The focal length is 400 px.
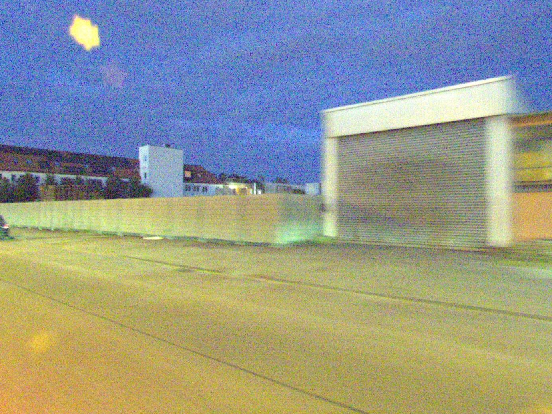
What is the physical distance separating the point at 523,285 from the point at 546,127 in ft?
21.3

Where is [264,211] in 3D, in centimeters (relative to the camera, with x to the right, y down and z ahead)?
(-46, 17, 1567)

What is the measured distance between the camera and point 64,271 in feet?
36.7

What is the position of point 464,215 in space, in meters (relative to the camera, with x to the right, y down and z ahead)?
(6.43, 0.30, 13.64)

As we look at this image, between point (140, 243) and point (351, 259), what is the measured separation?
41.7 feet

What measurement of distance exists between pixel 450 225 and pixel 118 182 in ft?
229

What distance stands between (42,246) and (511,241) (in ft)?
66.0

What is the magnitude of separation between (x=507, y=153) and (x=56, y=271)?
14008mm

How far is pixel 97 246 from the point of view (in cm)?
1902

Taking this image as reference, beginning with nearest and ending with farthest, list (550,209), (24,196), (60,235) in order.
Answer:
(550,209), (60,235), (24,196)

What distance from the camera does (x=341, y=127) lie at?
16803 mm

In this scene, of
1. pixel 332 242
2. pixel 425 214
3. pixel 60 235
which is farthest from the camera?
pixel 60 235

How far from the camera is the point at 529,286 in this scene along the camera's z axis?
8127 millimetres

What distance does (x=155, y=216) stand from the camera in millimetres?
20654

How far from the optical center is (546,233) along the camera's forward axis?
12.1 metres

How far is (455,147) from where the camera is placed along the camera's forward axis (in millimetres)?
13893

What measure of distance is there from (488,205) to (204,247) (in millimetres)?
11547

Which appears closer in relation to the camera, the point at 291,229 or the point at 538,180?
the point at 538,180

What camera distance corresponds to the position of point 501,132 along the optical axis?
12949 millimetres

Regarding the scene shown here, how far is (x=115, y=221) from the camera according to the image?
77.0ft

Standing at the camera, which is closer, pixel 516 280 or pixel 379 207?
pixel 516 280

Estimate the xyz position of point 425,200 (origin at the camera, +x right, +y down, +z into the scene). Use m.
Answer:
(5.41, -0.24, 14.49)

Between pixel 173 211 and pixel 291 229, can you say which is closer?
pixel 291 229
